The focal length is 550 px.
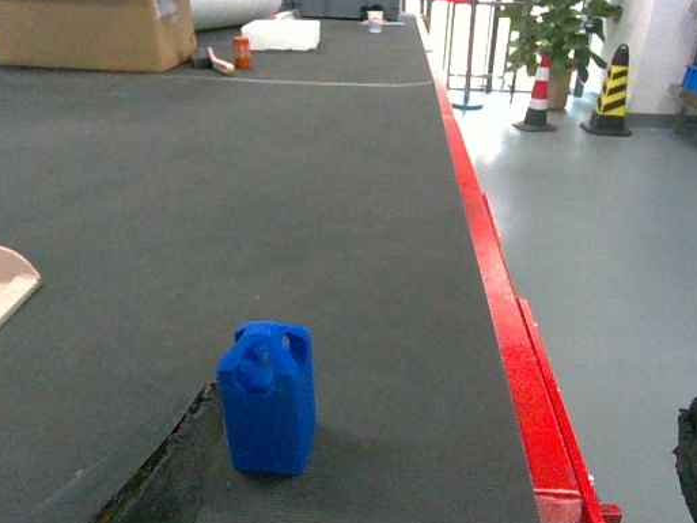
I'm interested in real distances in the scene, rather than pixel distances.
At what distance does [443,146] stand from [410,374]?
0.620 m

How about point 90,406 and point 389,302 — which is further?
point 389,302

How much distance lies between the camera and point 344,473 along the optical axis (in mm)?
340

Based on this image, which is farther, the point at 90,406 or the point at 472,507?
the point at 90,406

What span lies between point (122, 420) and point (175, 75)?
4.243 feet

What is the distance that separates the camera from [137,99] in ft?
4.047

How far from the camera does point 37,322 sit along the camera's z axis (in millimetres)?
495

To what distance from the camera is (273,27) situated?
1.887 metres

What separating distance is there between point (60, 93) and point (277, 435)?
1.255 metres

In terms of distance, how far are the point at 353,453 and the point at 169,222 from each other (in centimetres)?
43.2

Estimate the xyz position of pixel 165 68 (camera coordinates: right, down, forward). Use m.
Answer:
(-0.500, -0.529, 1.527)

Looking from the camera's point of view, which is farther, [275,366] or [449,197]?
[449,197]

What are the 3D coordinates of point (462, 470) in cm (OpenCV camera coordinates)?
(7.2, 13.3, 34.0)

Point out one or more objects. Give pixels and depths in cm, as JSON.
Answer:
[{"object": "red edge strip", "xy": [503, 318], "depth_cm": 49.4}, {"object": "desk", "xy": [148, 194], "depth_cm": 76.0}]

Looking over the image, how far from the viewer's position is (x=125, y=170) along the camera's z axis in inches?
33.39

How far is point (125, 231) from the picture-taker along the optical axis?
2.161ft

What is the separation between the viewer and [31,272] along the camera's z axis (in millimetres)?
549

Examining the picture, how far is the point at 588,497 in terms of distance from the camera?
0.317m
